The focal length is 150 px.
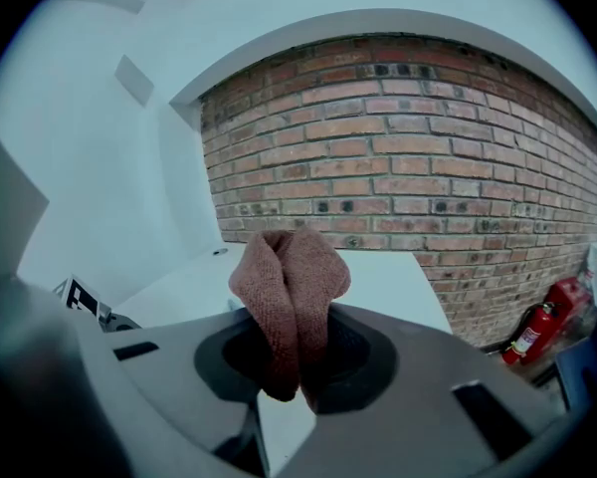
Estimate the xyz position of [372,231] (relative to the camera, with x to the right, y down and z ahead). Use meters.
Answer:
(0.240, -0.022, 0.461)

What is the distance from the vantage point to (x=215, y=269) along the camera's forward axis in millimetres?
483

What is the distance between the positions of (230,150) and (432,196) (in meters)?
0.73

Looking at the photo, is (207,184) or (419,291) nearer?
(419,291)

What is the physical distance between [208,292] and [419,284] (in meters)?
0.54

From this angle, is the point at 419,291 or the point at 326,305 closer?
the point at 326,305

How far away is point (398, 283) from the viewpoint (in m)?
0.33

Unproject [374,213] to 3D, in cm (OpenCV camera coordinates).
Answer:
(23.7, -7.7, 43.8)

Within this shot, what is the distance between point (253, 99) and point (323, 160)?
1.182ft

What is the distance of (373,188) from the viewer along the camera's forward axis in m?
0.41

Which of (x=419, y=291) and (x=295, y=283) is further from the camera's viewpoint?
(x=419, y=291)

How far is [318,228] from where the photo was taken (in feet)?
1.70

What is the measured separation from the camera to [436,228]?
15.15 inches

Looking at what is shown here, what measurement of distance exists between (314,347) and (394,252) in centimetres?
48.6

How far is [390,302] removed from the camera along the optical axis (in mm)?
283

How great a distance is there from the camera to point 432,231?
39.3 centimetres

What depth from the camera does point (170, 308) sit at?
0.30m

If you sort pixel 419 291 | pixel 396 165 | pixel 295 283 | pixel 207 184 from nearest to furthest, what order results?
pixel 295 283, pixel 419 291, pixel 396 165, pixel 207 184

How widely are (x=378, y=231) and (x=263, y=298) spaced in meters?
0.47

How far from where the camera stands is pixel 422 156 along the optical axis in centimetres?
32.8

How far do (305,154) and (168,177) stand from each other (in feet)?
1.78

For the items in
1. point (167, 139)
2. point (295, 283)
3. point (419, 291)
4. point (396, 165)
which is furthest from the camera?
point (167, 139)

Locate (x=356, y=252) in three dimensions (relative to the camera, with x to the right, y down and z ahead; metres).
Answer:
(0.195, 0.046, 0.489)
